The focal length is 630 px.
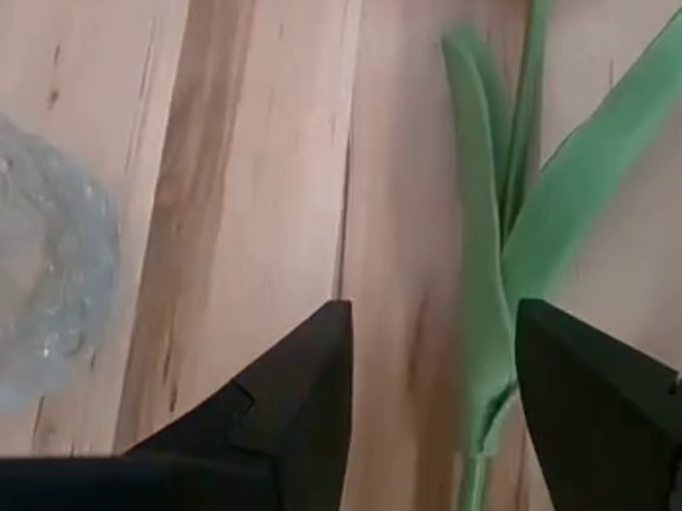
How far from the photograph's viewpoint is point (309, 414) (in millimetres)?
70

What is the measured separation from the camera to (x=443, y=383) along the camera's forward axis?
5.10 inches

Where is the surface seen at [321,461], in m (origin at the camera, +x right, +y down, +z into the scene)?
(-0.002, 0.025, 0.078)

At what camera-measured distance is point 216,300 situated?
140mm

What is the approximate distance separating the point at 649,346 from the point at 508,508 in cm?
4.3

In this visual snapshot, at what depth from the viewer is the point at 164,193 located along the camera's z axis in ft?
0.48

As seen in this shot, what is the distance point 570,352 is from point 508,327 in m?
0.04

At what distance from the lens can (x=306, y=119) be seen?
0.14 m

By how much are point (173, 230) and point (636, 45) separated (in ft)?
0.37

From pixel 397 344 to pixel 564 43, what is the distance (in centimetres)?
7.8

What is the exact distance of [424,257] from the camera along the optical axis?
0.14 meters

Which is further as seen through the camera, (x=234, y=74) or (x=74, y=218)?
(x=234, y=74)

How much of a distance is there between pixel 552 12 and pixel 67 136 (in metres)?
0.12

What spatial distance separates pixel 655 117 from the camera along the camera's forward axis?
0.12m

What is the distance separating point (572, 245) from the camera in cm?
12.4

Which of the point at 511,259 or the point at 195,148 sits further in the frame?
the point at 195,148

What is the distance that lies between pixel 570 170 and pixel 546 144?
1.4 cm

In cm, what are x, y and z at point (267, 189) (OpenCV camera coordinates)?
(-1.6, -1.5, 14.3)

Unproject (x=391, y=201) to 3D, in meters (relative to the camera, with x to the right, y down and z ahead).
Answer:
(0.011, -0.012, 0.138)

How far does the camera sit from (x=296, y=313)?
5.38 inches
